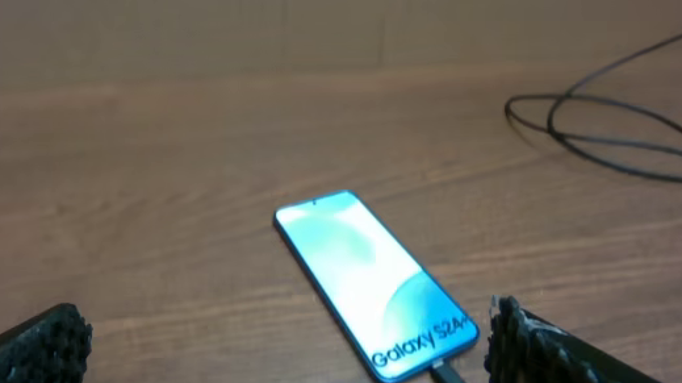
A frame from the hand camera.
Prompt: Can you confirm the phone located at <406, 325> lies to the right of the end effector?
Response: yep

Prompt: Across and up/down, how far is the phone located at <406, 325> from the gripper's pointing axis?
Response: right: 2.8 in; down: 4.9 in

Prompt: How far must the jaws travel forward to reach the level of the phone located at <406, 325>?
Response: 4.8 in

